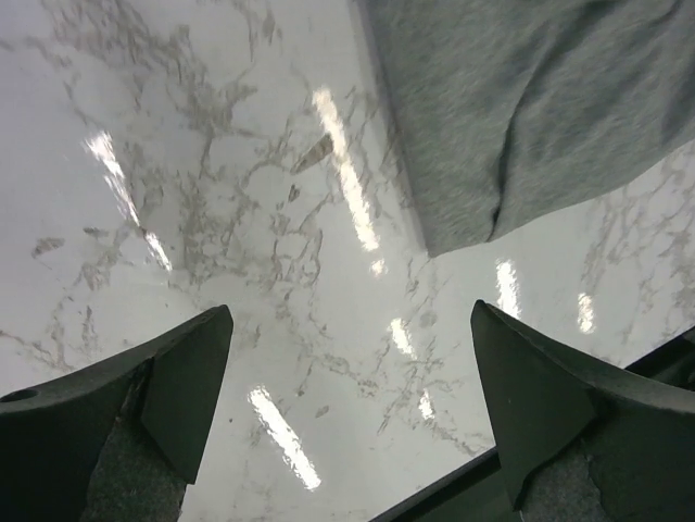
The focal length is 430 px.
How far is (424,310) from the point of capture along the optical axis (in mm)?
280

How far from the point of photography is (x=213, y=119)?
7.47 inches

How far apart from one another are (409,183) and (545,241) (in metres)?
0.12

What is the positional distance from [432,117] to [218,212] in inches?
4.49

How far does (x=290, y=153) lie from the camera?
20.8cm

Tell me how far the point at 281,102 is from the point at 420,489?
329 millimetres

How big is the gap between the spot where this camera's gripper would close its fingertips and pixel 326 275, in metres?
0.10

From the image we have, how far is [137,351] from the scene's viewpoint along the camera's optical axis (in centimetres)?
10.0

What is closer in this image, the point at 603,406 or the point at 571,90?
the point at 603,406

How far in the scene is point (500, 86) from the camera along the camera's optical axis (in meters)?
0.21

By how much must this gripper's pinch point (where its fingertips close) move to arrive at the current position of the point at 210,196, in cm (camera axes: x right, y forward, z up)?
(-6.7, 5.3, 5.0)

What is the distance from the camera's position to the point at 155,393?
0.306ft

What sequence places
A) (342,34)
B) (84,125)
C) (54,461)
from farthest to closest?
1. (342,34)
2. (84,125)
3. (54,461)

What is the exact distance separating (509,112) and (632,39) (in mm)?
78

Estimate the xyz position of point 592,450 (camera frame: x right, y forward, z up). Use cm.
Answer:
(4.3, 7.5, -3.3)

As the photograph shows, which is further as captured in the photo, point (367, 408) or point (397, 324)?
point (367, 408)

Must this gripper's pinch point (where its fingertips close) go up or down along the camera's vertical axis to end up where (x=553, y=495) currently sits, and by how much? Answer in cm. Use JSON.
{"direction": "down", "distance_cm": 3.1}

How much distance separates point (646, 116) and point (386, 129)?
14.8 centimetres

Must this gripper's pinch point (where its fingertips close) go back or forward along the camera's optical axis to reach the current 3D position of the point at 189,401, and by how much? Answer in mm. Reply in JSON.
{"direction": "back", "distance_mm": 37}

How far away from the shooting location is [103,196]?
18.6cm

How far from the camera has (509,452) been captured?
4.51 inches

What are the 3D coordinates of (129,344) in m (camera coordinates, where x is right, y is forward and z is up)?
(-0.115, 0.218, -0.042)

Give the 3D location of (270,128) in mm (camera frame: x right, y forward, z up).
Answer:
(-39, 200, 63)

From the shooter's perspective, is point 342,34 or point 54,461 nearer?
point 54,461

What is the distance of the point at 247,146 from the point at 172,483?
14.6 cm

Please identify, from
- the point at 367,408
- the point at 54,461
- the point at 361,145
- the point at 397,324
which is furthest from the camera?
the point at 367,408

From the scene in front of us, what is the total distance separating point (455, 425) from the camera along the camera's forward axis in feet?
1.12
